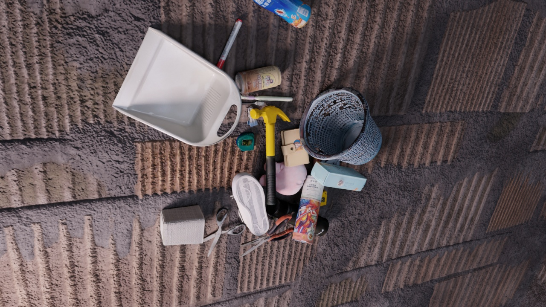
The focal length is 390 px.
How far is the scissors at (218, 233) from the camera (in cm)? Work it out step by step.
Opposite edges: (207, 254), (246, 226)
Actual span across the view ≈ 15.2 cm
Span in the image = √((246 − 207)² + (254 − 226)²) = 48 px
Depth = focal length × actual span / span in the image = 390 × 15.2 / 48 = 123.5 cm
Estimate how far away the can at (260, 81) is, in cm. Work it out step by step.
Opposite edges: (236, 84), (281, 74)
Actual span across the view ≈ 12.5 cm
Span in the image = √((281 − 236)² + (84 − 74)²) = 46 px
Depth = focal length × actual span / span in the image = 390 × 12.5 / 46 = 106.0 cm
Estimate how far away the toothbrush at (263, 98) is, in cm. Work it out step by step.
Opposite edges: (240, 97), (293, 99)
Actual span across the view ≈ 15.0 cm
Span in the image = √((293 − 240)² + (99 − 97)²) = 53 px
Depth = focal length × actual span / span in the image = 390 × 15.0 / 53 = 110.4 cm
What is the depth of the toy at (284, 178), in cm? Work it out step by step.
Opposite edges: (259, 179), (305, 178)
Actual span across the view ≈ 14.6 cm
Span in the image = √((305 − 259)² + (179 − 178)²) = 46 px
Depth = focal length × actual span / span in the image = 390 × 14.6 / 46 = 123.8 cm
